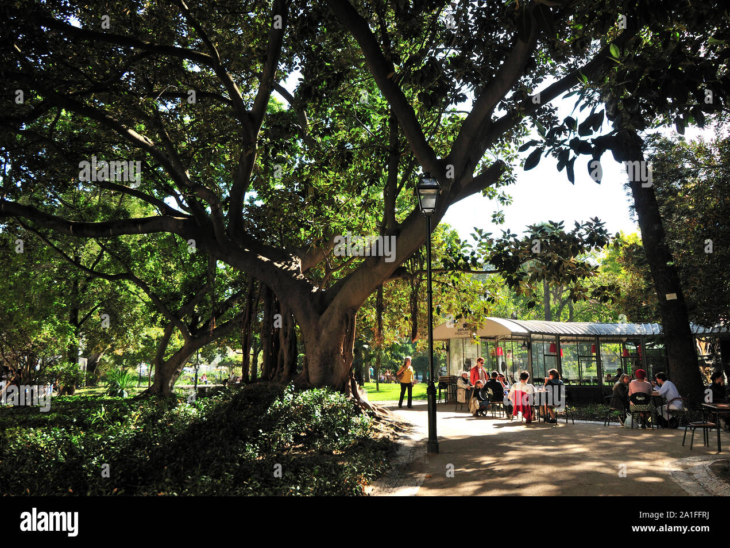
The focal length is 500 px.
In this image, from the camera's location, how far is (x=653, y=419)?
12.4m

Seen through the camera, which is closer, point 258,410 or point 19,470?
point 19,470

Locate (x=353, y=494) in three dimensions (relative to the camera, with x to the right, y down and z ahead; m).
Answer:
(-0.13, 2.55, 5.75)

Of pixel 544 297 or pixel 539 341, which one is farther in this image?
pixel 544 297

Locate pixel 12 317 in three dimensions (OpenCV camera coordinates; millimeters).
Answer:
(-15903, 1973, 22397)

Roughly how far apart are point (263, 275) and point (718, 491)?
914cm

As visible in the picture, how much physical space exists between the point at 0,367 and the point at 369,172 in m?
27.4

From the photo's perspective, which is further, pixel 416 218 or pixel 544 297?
pixel 544 297

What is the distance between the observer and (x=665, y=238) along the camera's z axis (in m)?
15.0

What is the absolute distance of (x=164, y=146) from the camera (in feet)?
43.2

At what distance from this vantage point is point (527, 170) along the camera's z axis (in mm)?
4497

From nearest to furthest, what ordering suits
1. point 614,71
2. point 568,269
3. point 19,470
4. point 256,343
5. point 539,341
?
1. point 19,470
2. point 614,71
3. point 568,269
4. point 256,343
5. point 539,341

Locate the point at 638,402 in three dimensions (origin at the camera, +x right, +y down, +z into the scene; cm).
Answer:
(660, 310, 1195)

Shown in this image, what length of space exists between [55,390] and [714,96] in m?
29.8

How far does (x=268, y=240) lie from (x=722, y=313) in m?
13.2

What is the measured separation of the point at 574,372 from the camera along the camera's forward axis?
22.6 meters

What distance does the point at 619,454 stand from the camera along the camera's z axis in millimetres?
8322

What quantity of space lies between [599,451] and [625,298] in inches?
480

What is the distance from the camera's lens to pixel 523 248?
11510 millimetres

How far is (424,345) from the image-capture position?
2625 cm

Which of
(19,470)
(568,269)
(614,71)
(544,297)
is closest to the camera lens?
(19,470)

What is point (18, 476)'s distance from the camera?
5.37m

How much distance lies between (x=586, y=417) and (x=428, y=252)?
9.20 meters
